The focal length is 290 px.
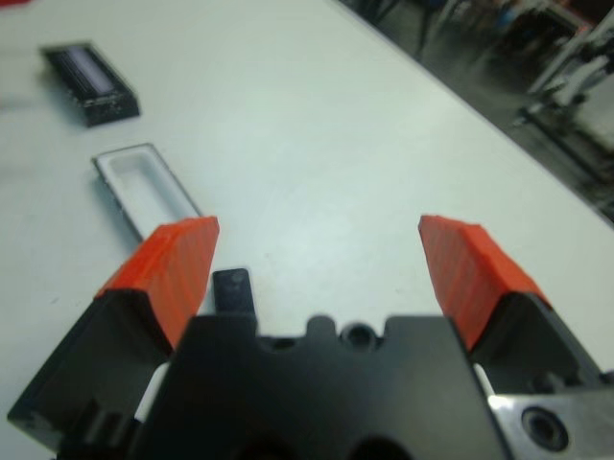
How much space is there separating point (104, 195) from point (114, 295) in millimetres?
220

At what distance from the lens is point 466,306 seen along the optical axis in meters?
0.087

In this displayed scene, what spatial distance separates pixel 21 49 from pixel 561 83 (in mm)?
3102

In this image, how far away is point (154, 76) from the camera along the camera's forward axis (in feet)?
1.100

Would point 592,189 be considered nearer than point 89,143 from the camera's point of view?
No

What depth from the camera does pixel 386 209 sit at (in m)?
0.319

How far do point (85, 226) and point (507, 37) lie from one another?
3.863m

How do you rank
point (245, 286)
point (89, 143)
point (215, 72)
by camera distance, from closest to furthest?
point (245, 286)
point (89, 143)
point (215, 72)

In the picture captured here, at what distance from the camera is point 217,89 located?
1.157ft

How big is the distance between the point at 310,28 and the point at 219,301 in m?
0.544

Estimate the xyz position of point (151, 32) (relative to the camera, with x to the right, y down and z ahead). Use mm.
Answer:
(-225, -295, 384)

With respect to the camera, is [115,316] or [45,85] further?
[45,85]

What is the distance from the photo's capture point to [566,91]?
2.183 metres

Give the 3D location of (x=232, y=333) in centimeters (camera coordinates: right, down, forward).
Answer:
(-1.7, 1.7, 5.8)

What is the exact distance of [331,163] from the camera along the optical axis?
33.5cm

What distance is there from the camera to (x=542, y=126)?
7.656 feet

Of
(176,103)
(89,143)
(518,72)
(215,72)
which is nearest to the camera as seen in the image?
(89,143)

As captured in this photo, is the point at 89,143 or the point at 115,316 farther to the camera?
the point at 89,143

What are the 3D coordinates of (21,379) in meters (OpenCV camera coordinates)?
(-0.172, 0.077, 0.161)

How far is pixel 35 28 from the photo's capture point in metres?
0.328

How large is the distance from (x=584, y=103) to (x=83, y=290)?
3.373 meters

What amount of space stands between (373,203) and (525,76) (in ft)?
11.946

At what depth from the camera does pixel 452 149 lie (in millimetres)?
426
